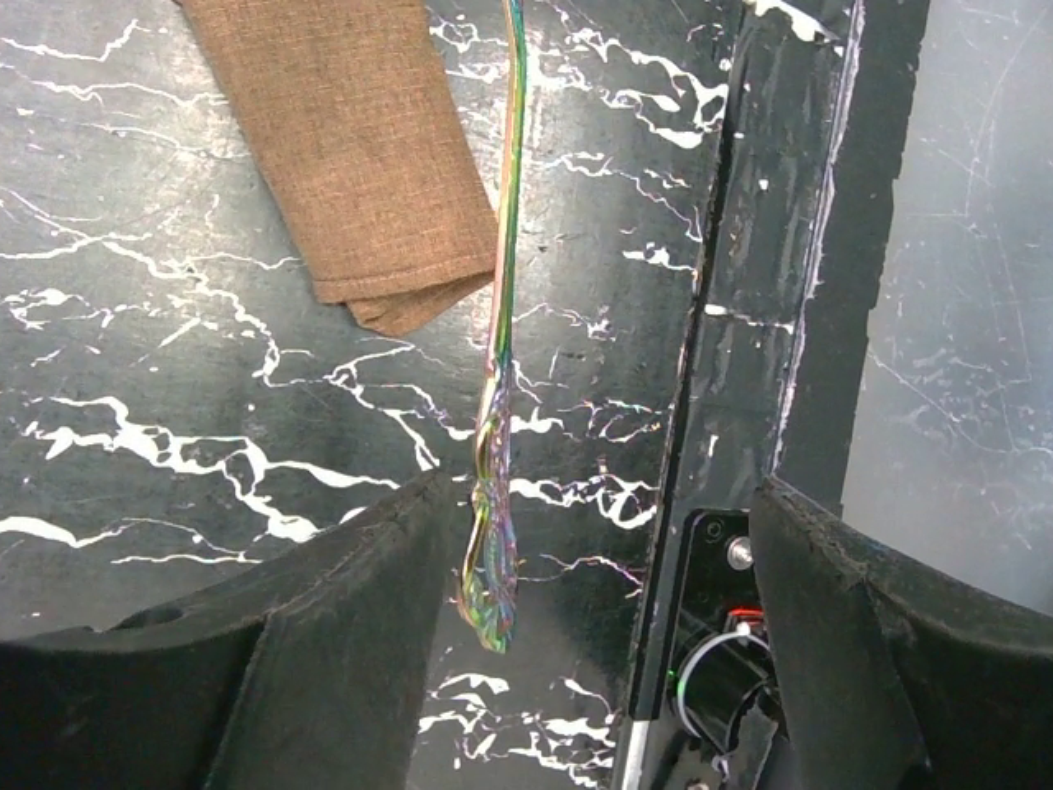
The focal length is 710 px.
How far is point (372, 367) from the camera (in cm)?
32.7
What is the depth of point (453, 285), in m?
0.334
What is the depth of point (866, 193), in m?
0.428
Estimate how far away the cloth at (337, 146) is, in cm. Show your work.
Physical span: about 8.4 cm
Edges: (265, 180), (450, 93)
Span in pixels = sqrt((450 - 265)^2 + (180 - 93)^2) = 204 px
Depth = focal length * physical span / span in pixels = 710 * 8.4 / 204 = 29.2 cm
